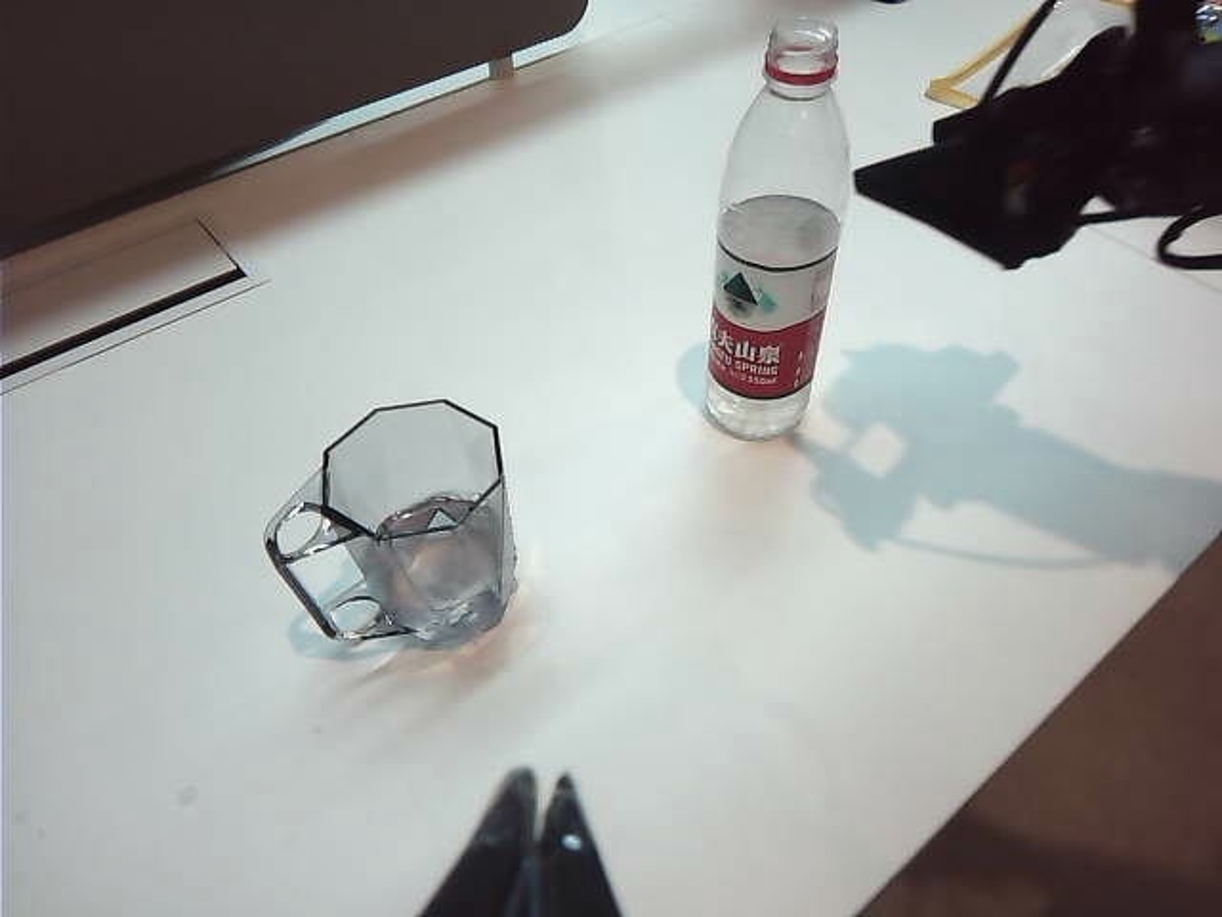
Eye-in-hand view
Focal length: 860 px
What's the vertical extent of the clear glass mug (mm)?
103 mm.

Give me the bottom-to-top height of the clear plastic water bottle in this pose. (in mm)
225 mm.

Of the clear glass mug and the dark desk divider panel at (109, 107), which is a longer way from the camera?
The dark desk divider panel.

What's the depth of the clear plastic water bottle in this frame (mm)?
407 mm.

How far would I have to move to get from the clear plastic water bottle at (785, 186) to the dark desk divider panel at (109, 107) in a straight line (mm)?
509 mm.

